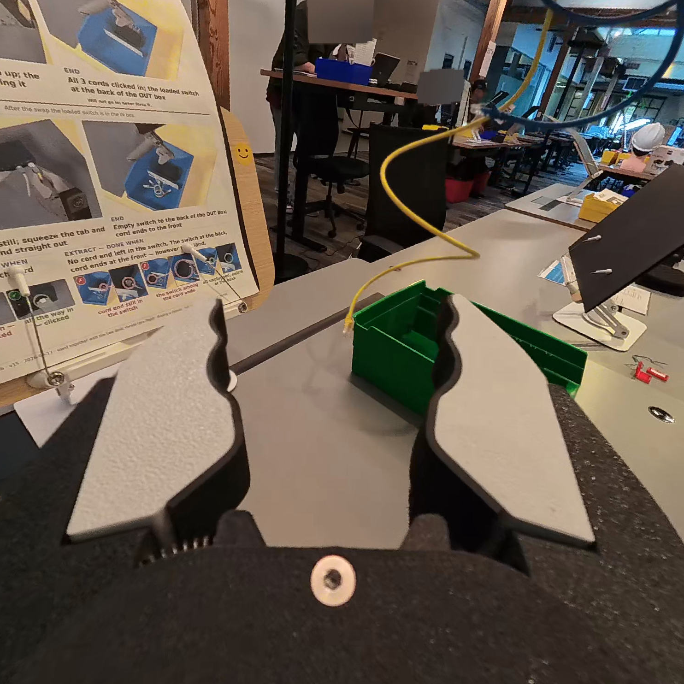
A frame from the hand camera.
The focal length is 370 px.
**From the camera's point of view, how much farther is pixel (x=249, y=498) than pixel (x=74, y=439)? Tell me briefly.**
Roughly 32.8 cm farther from the camera.

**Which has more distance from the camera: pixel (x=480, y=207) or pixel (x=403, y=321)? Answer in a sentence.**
Pixel (x=480, y=207) is farther.

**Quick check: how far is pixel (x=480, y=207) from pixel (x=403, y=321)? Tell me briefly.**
464.0 cm or so.

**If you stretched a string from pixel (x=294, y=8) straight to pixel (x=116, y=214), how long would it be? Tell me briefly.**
About 186.8 cm.

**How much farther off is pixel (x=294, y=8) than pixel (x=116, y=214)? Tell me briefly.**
Roughly 124.7 cm.

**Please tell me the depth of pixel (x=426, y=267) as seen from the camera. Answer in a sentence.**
Its depth is about 106.5 cm.

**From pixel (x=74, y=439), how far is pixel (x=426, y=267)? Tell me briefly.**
About 106.4 cm apart.

